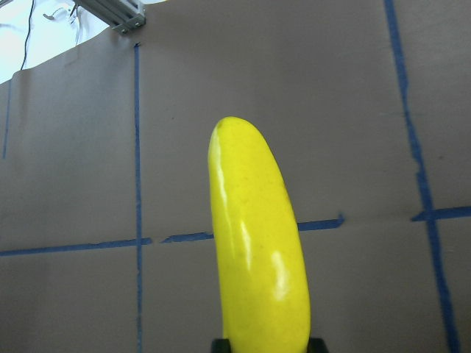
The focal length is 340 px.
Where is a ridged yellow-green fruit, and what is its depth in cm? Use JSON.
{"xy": [260, 261], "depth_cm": 13.1}
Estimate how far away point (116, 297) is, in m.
0.527
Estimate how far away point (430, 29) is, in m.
0.373
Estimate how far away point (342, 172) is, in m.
0.394
